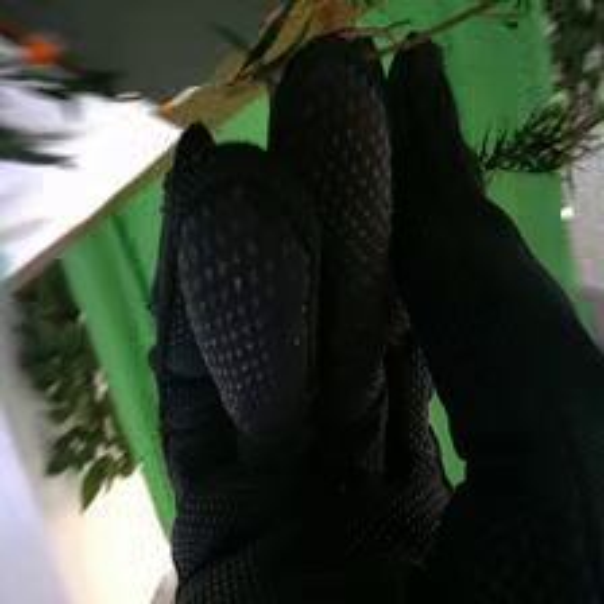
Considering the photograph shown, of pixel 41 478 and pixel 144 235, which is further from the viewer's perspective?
pixel 41 478

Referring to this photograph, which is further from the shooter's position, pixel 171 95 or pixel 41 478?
pixel 41 478

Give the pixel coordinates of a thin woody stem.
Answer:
(454, 22)

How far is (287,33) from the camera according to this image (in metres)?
0.307

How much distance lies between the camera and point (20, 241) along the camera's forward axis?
0.982ft

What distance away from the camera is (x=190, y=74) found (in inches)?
10.11

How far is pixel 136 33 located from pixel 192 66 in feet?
0.219

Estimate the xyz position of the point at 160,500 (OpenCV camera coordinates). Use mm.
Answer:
(-672, 524, 1408)

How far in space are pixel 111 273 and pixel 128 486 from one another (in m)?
2.518

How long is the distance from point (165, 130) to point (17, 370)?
3.127 metres

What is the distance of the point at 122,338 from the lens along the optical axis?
4.348 feet

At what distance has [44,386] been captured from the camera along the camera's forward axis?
2.595 metres

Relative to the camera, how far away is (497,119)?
109.9cm

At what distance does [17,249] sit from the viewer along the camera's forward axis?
308 millimetres

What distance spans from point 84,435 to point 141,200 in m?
2.154

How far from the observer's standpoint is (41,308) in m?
2.493

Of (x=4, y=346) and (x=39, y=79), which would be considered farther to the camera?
(x=4, y=346)

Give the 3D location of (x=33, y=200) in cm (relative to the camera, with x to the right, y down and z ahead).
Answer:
(-23.3, -4.8, 26.0)
